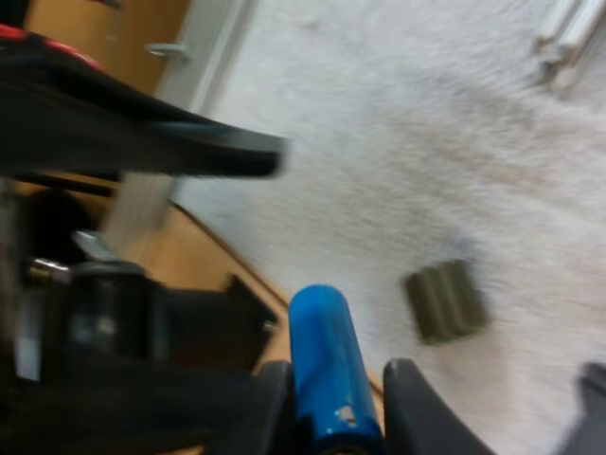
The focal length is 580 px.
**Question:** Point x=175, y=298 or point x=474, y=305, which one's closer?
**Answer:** point x=474, y=305

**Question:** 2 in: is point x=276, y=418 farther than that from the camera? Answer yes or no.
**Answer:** yes

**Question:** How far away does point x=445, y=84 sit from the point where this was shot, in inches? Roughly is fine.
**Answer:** about 15 in

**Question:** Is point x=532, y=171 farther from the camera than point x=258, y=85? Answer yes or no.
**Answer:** no

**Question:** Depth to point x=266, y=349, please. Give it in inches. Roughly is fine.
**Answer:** about 18 in

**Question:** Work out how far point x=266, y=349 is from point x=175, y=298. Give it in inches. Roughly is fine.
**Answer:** about 3 in

